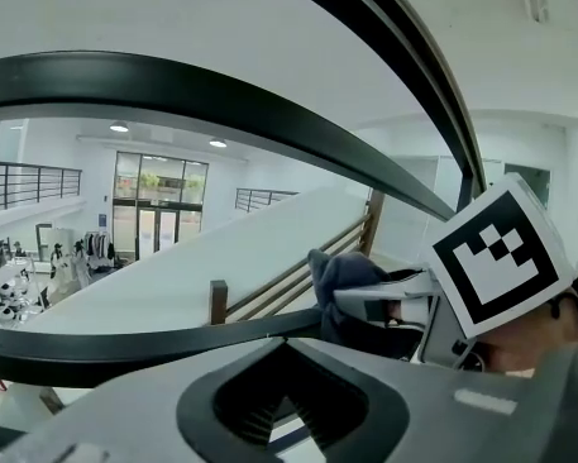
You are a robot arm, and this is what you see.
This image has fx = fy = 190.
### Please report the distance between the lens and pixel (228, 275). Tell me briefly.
Depth: 1.68 meters.

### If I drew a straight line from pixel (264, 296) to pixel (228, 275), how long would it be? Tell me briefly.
About 0.48 meters.

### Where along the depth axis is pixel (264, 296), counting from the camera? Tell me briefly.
The depth is 1.91 meters.

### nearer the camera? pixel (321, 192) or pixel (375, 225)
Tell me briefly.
Pixel (321, 192) is closer.

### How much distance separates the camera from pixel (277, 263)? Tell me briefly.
Maybe 1.92 meters.

